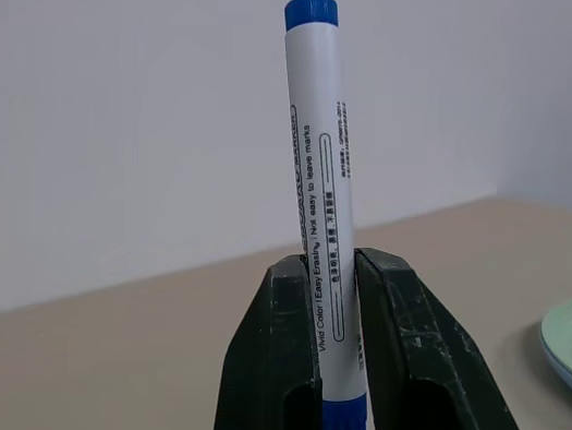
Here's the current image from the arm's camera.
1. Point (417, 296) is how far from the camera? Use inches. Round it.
That's 3 in.
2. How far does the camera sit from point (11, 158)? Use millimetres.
Approximately 475 mm.
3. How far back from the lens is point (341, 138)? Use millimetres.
Point (341, 138) sits about 96 mm away.
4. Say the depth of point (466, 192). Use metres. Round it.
0.80 m or so.
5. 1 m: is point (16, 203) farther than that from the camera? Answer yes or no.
no
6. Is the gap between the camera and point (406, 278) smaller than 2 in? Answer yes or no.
no
